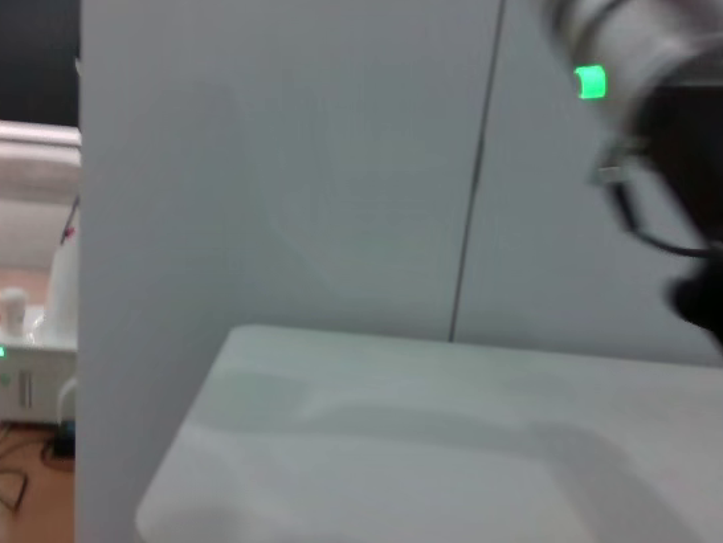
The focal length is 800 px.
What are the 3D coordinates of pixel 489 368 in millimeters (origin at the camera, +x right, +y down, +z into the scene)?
(117, 89, 735)

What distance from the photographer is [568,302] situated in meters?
0.802

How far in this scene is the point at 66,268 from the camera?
203.1 cm

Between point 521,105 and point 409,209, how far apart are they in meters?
0.140

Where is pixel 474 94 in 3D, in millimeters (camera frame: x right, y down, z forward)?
(104, -163, 748)

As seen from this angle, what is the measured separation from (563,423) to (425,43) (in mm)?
356

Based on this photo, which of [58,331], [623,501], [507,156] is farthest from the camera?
[58,331]

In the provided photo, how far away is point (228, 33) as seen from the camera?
730mm

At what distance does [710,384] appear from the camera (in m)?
0.750

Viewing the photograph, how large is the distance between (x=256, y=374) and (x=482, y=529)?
255 mm

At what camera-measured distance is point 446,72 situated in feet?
2.434

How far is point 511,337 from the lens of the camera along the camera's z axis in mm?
810

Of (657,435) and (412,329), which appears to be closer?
(657,435)

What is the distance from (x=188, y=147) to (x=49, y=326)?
1.531 m

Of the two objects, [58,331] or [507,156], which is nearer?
[507,156]

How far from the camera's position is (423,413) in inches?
24.42

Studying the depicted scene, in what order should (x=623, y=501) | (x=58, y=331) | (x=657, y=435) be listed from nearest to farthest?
(x=623, y=501)
(x=657, y=435)
(x=58, y=331)

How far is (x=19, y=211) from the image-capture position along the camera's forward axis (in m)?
4.605

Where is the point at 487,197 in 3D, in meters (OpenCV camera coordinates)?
(0.121, -0.070, 0.773)

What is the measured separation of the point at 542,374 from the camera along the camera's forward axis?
28.94 inches

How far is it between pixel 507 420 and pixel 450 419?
0.151 ft

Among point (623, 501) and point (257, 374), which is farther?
point (257, 374)

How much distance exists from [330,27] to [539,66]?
0.636 ft
